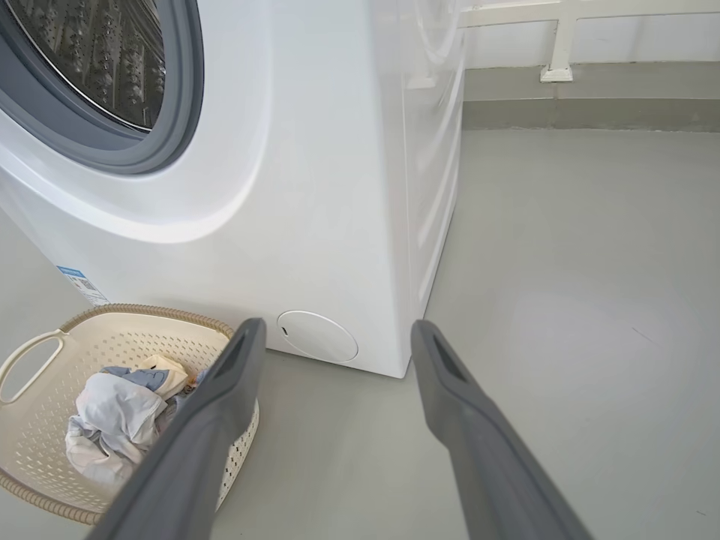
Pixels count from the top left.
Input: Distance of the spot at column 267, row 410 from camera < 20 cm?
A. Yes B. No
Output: B
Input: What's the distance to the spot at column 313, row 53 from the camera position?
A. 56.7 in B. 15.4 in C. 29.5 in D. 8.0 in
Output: D
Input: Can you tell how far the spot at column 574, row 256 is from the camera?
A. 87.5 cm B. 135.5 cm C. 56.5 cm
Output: C
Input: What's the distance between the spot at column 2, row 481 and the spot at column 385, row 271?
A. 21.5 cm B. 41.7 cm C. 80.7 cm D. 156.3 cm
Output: B
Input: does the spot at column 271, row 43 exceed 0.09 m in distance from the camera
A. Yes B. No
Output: A
